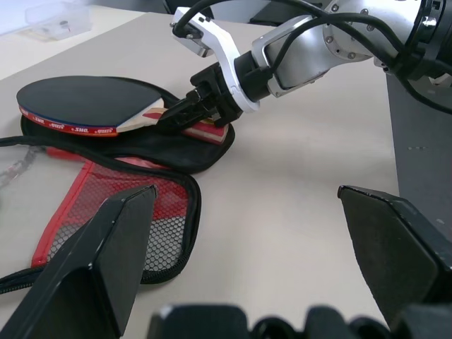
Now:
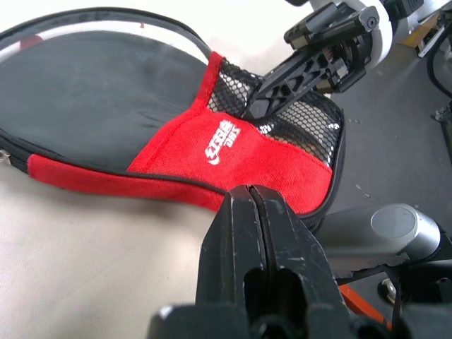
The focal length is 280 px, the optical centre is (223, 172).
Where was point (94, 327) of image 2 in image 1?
out of view
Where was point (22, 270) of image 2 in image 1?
out of view
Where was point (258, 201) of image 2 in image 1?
on the gripper
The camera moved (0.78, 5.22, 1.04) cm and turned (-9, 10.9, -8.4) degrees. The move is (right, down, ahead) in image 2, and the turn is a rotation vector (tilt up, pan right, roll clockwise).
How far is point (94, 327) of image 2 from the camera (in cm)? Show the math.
Match in image 1: out of view, so can't triangulate
Depth: about 13.1 cm
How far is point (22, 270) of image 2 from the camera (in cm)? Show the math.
Match in image 1: out of view, so can't triangulate
Depth: about 13.8 cm
